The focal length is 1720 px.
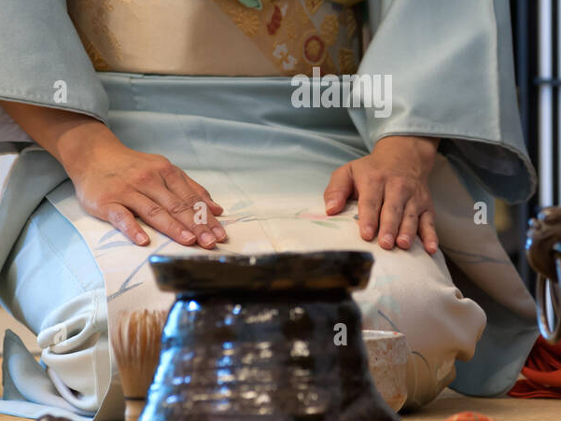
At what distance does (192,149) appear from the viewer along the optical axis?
8.90 feet

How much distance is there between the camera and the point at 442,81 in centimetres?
274

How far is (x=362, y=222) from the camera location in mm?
2543

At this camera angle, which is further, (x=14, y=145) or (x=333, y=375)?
(x=14, y=145)

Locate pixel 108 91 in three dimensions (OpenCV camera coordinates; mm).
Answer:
(-271, -189, 2730)

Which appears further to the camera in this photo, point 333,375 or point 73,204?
point 73,204

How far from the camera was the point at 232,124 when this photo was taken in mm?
2753

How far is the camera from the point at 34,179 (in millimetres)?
2672

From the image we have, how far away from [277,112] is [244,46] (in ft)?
0.41

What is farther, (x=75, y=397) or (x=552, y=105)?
(x=552, y=105)

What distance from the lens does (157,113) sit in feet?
8.99

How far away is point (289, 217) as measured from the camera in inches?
100

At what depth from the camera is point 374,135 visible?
2750mm

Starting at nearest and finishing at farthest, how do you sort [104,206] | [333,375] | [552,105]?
[333,375] < [104,206] < [552,105]

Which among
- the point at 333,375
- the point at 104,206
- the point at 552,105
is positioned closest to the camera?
the point at 333,375

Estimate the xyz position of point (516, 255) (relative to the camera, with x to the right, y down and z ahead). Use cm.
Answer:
(73, 14, 530)

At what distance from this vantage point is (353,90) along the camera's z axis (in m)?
2.81

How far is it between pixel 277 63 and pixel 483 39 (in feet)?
1.11

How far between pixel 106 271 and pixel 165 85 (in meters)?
0.45

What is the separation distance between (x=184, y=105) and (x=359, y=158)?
0.29 meters

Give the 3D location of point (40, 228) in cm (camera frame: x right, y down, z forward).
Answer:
(-36, 3, 264)

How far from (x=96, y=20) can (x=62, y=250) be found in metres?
0.41

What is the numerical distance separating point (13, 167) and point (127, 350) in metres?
0.56
